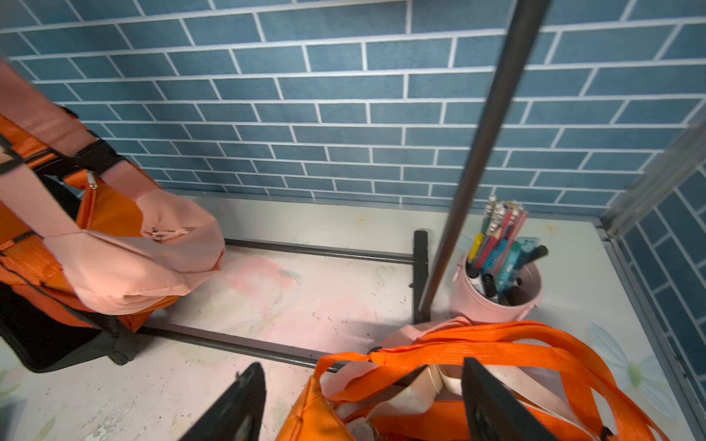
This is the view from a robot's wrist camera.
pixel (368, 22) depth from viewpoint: 13.6 inches
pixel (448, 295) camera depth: 16.9 inches
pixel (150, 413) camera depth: 14.4 inches
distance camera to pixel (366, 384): 12.4 inches
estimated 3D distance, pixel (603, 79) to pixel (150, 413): 30.4 inches
